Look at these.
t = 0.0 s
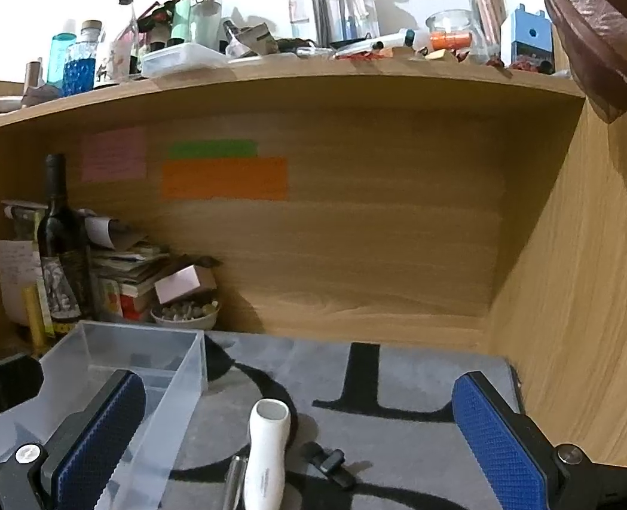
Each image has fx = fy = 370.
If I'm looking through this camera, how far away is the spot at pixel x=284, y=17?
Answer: It's roughly 18.7 inches from the lens.
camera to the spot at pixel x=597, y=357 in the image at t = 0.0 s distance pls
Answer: 8.9 inches.
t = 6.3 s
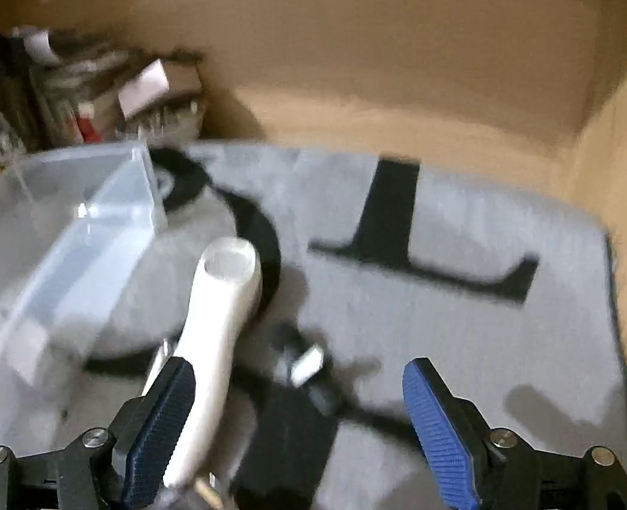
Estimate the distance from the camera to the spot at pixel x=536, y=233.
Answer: About 10.5 inches from the camera.
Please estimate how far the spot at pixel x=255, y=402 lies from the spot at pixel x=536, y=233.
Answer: 9.9 inches or so.
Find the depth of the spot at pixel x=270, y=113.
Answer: Maybe 16.2 inches.
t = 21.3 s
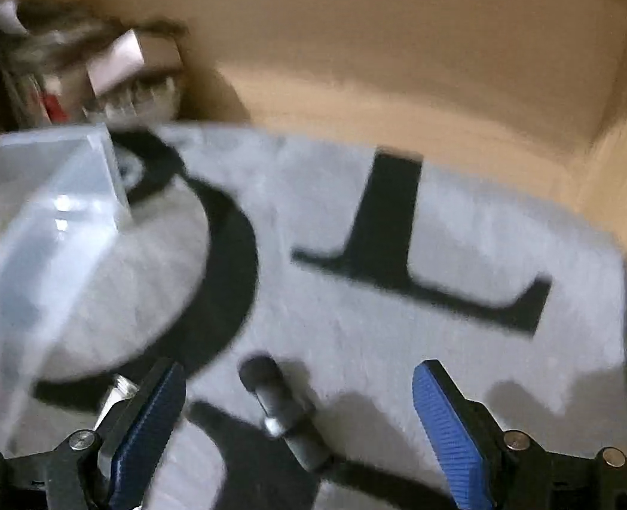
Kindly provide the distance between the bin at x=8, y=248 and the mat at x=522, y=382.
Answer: Straight line: 14.6 inches.
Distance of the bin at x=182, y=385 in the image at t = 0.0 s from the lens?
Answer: It's about 12.5 inches away.
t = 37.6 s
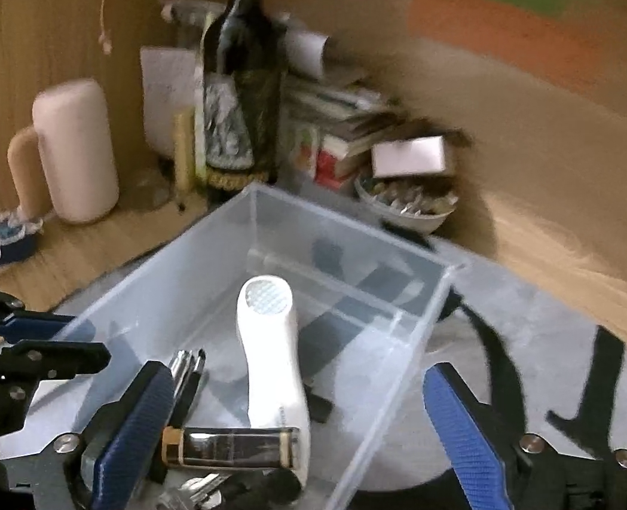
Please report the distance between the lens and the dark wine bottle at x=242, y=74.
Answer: It's roughly 10.9 inches from the lens.
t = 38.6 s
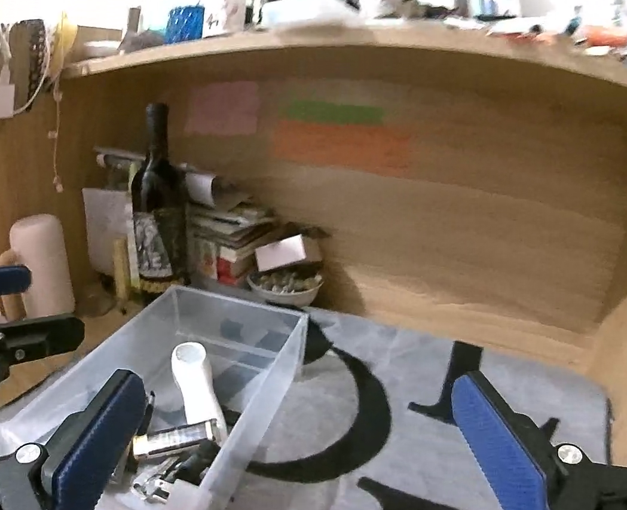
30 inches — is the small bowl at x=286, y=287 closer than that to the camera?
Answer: Yes
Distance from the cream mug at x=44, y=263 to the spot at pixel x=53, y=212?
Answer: I get 4.0 inches.
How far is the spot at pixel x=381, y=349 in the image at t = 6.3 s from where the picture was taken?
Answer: It's roughly 8.3 inches from the lens.
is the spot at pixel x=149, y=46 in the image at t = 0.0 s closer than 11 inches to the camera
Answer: No
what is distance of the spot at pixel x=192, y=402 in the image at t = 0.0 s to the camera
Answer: Roughly 14.0 inches.
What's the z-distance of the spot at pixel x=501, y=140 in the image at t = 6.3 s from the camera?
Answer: It's about 13.9 inches away.
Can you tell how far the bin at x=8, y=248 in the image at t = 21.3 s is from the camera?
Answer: I'd say 8.7 inches.
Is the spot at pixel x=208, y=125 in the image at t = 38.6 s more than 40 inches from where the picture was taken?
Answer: No
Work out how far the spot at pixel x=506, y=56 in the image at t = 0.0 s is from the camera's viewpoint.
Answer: Its depth is about 12.4 inches.
